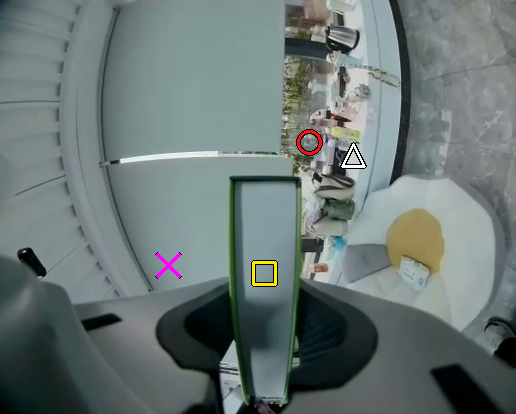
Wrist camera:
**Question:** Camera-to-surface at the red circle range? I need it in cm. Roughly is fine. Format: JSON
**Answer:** {"estimate_cm": 134}

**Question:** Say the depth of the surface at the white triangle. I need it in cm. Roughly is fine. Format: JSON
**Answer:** {"estimate_cm": 84}

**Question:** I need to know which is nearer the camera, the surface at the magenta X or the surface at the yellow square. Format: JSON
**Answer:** {"estimate": "surface at the yellow square"}

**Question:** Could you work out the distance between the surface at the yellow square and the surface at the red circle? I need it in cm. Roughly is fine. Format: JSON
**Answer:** {"estimate_cm": 150}

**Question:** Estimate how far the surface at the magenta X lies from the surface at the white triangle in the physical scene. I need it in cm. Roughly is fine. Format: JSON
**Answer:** {"estimate_cm": 207}

